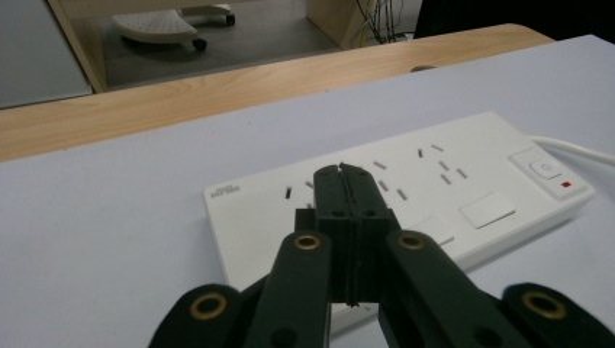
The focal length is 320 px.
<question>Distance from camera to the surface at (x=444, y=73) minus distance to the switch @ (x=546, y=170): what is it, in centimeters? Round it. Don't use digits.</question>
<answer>twelve centimetres</answer>
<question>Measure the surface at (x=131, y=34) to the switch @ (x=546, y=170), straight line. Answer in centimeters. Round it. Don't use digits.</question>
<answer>one hundred seventy-five centimetres</answer>
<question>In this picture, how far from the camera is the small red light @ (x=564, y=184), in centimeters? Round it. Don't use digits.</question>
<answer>eighteen centimetres</answer>
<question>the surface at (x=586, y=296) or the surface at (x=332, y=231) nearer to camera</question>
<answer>the surface at (x=332, y=231)</answer>
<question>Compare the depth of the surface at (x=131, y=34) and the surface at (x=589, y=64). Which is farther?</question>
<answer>the surface at (x=131, y=34)</answer>
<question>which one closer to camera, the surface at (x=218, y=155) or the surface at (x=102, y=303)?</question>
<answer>the surface at (x=102, y=303)</answer>
